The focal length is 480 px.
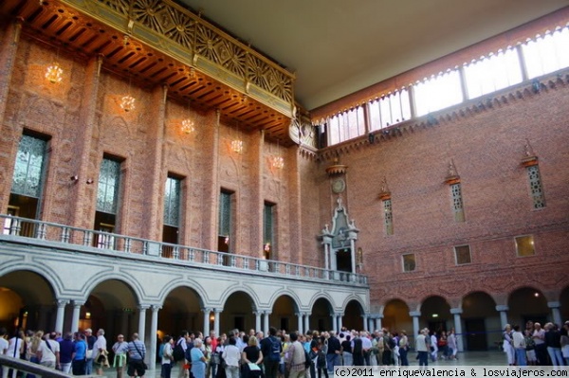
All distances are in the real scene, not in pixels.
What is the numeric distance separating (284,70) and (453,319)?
54.2 feet

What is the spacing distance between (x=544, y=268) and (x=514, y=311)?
3.70 m

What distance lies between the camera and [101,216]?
2050cm

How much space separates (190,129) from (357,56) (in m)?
10.6

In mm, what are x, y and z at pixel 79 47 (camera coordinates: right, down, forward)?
(-8401, -5782, 19750)

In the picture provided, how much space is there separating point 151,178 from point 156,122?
2630mm

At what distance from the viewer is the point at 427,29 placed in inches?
990

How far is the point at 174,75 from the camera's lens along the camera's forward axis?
2198cm

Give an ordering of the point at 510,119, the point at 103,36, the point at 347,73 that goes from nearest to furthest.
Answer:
the point at 103,36
the point at 510,119
the point at 347,73

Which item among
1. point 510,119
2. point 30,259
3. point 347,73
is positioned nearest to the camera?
point 30,259

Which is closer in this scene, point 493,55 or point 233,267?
point 233,267

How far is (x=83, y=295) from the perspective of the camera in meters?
15.4

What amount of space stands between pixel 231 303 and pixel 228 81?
10.9m

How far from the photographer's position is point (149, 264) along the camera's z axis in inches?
693

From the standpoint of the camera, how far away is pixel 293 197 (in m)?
28.7

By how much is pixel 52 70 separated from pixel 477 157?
66.9 ft

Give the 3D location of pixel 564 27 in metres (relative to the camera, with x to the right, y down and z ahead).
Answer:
(13.51, -7.77, 23.27)

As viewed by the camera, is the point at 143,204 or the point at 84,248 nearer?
the point at 84,248

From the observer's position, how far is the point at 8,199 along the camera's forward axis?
54.9 ft

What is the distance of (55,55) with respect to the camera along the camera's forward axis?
19.3m

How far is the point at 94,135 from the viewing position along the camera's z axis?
65.1 feet

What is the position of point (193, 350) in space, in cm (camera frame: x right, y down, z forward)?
(-202, 360, 1077)

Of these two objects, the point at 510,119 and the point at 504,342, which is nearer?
the point at 504,342
